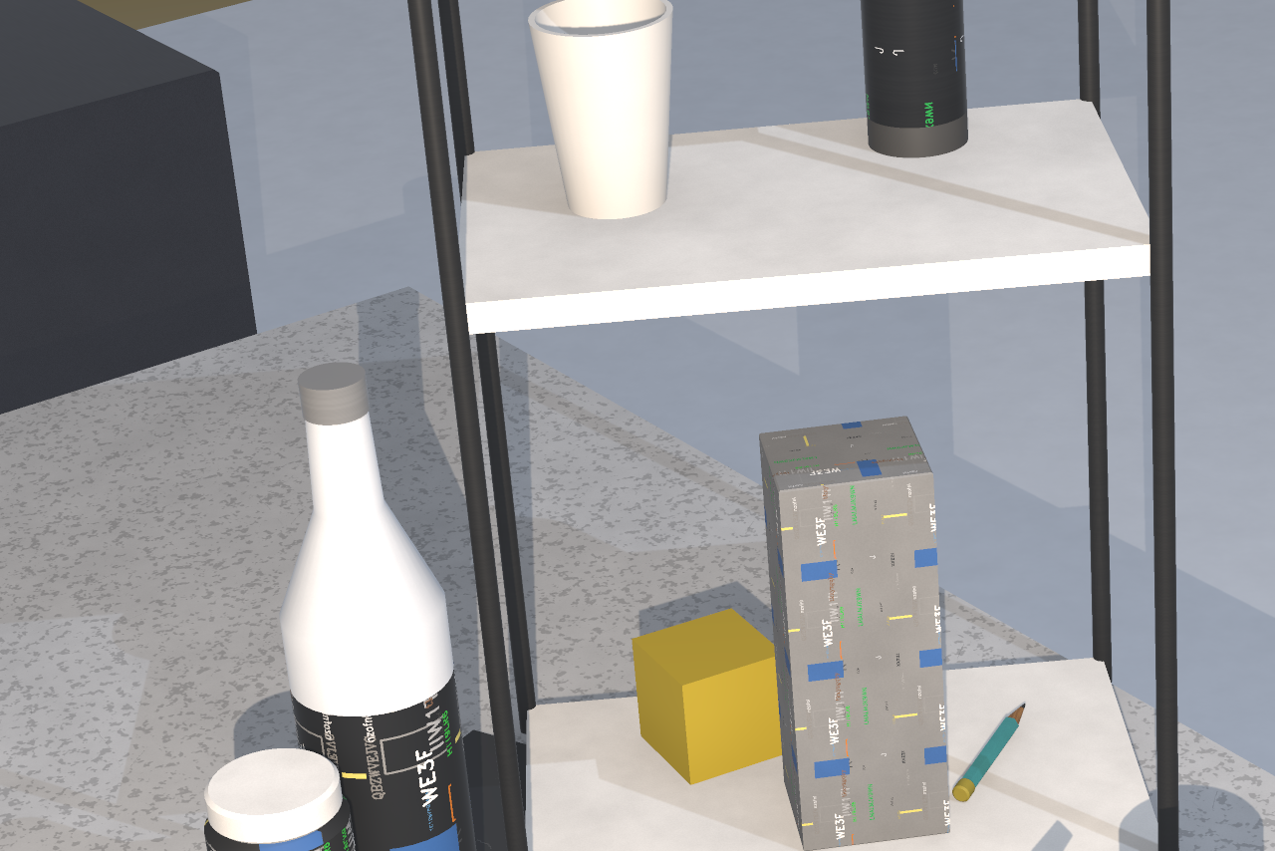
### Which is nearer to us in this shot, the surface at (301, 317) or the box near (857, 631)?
The box near (857, 631)

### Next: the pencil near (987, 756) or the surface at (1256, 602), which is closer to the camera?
The pencil near (987, 756)

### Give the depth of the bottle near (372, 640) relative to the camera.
138 cm

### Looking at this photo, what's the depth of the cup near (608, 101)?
140 cm

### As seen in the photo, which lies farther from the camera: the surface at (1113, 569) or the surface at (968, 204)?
The surface at (1113, 569)

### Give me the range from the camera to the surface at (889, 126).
147 cm

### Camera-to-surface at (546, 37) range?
140 cm

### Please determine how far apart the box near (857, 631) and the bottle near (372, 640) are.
24 cm

